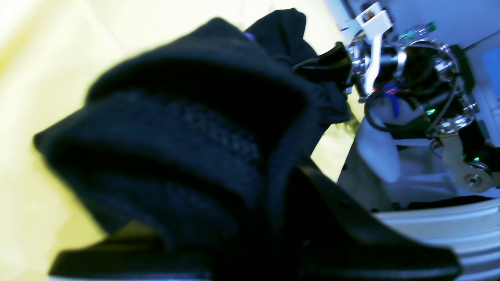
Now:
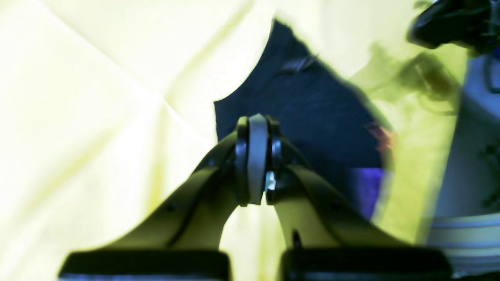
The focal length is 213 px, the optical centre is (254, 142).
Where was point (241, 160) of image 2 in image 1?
moved
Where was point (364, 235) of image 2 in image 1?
on the gripper
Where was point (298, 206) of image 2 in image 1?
on the gripper
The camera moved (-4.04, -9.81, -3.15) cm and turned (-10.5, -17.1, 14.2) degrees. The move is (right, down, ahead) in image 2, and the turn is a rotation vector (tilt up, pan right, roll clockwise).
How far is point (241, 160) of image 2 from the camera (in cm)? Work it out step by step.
Same point in image 1: it moved, so can't triangulate
Depth by eye ≈ 9.6 cm
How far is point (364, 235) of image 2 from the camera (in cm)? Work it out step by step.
Same point in image 1: it moves with the camera, so can't triangulate
Depth by eye ≈ 5.6 cm
